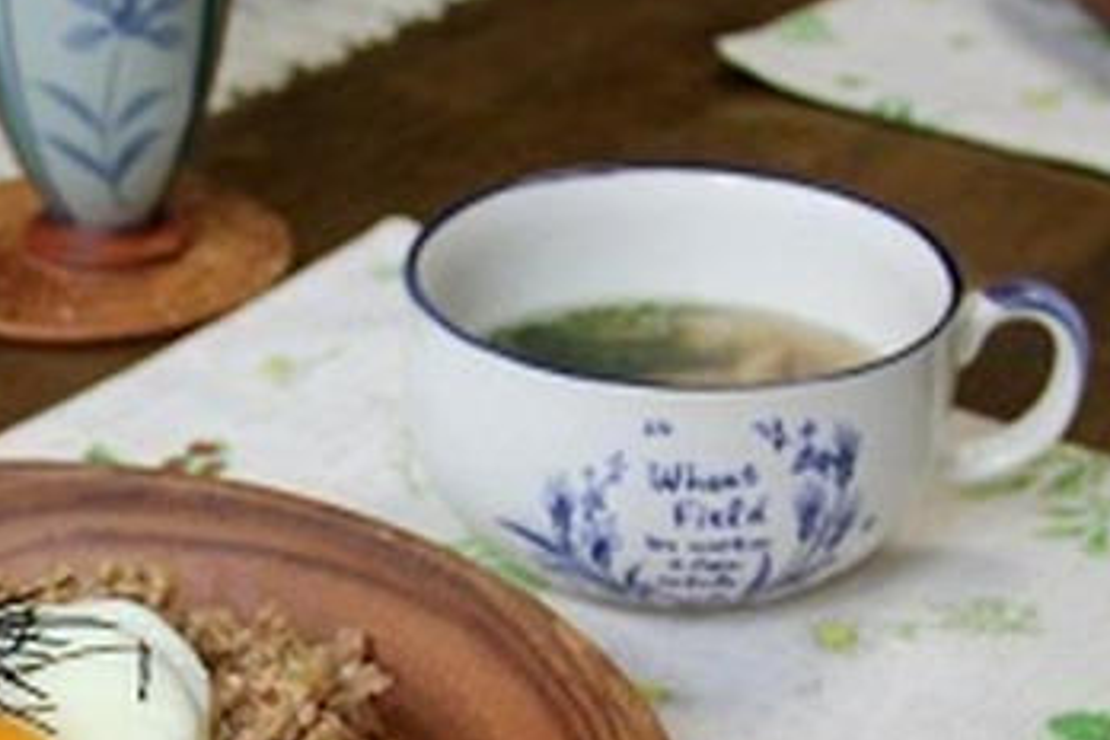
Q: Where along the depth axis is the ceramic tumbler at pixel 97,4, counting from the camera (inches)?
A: The depth is 40.5 in.
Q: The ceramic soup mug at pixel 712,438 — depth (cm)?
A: I'd say 86.7 cm.
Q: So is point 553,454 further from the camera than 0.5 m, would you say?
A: Yes.
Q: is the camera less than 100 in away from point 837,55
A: Yes.
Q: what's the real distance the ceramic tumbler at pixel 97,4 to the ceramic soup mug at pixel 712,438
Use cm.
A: Straight line: 22.9 cm.
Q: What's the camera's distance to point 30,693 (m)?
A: Looks like 0.794 m.
